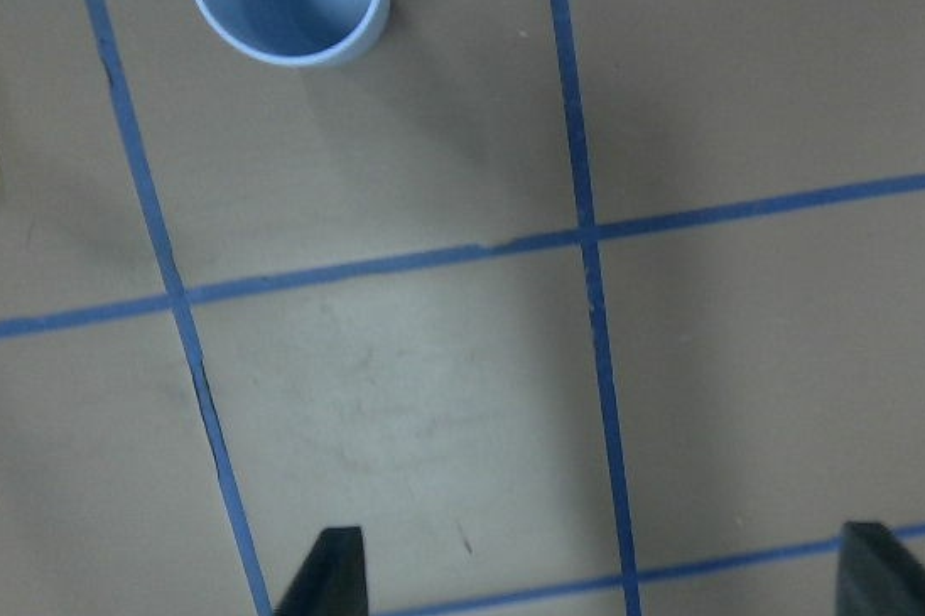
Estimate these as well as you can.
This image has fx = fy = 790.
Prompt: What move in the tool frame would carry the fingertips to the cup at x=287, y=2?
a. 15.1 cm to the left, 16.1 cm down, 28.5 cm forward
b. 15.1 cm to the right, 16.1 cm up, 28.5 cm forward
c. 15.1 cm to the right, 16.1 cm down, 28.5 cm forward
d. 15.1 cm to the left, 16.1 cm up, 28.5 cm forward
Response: d.

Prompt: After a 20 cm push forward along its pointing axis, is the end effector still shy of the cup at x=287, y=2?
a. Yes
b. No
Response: a.

